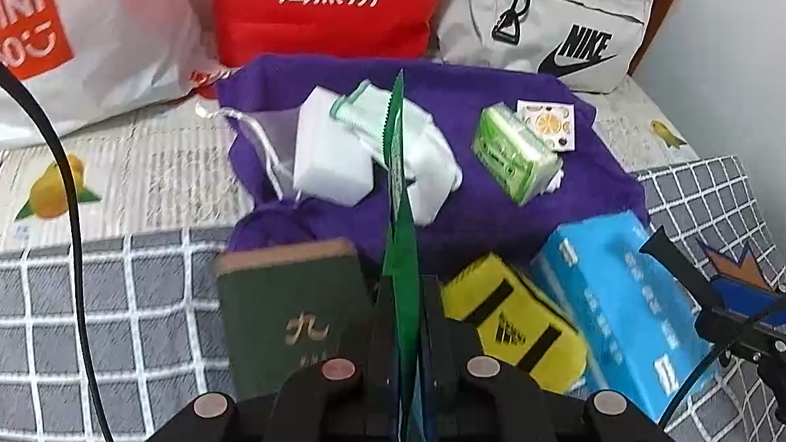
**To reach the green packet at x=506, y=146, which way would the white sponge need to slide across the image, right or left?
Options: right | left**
right

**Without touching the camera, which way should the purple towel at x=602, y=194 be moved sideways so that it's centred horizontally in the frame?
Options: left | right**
left

